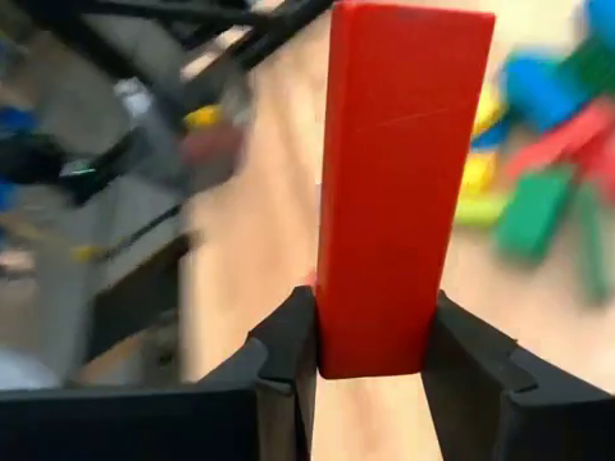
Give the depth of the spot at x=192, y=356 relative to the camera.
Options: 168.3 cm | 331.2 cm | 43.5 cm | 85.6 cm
43.5 cm
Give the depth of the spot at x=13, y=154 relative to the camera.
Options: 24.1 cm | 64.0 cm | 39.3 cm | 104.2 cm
64.0 cm
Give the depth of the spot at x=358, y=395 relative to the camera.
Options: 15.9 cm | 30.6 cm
30.6 cm
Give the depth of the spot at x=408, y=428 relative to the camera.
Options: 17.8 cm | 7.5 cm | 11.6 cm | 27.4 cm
27.4 cm
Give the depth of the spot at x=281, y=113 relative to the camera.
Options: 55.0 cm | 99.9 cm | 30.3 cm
55.0 cm
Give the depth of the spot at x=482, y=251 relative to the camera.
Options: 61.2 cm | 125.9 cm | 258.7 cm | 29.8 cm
29.8 cm
